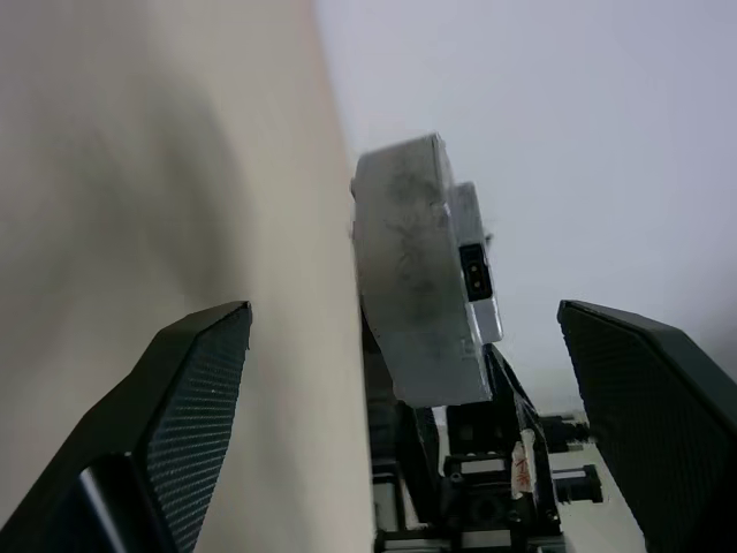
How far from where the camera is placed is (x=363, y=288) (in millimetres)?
103

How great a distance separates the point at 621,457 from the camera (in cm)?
8.0

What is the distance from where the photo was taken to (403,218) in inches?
3.91

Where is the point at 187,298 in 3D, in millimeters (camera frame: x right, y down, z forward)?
(-72, 8, 180)

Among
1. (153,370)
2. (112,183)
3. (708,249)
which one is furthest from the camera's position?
(708,249)

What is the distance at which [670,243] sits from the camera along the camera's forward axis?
0.814 m

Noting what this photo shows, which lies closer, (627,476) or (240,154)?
(627,476)

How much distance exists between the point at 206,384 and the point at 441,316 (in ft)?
0.164

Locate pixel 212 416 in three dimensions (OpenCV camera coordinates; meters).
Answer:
(-0.027, 0.024, 0.079)

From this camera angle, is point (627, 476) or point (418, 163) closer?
point (627, 476)

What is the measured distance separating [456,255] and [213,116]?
0.590ft

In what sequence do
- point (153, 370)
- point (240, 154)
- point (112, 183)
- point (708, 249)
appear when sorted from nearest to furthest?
point (153, 370) → point (112, 183) → point (240, 154) → point (708, 249)

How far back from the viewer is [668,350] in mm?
69

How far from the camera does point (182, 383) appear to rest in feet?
0.218

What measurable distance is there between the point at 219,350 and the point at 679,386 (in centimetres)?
7.4

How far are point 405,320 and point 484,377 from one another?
25 millimetres

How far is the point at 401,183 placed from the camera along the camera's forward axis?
0.103 m

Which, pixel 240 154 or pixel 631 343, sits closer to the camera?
pixel 631 343

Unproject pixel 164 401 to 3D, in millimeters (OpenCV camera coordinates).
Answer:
(-28, 17, 63)

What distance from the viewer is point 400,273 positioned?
0.325 feet

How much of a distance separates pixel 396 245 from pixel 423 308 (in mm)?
15

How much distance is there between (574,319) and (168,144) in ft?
0.537

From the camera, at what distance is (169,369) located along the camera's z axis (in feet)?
0.222
